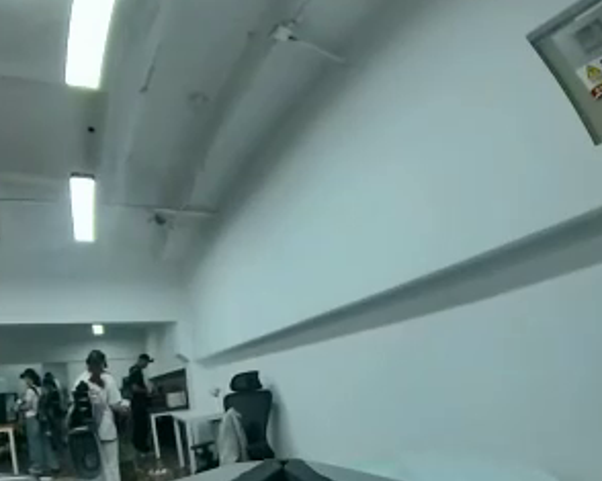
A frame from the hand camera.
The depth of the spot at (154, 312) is 12.9 feet.
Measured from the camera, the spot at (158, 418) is 12.5 feet away.
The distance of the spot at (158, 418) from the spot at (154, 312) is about 5.3 feet.
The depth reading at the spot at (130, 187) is 10.2 feet.
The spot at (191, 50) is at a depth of 6.6 feet.
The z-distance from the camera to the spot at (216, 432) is 11.2 feet.
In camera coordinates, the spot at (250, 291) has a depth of 8.7 feet.
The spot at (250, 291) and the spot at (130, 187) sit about 5.8 feet from each other.
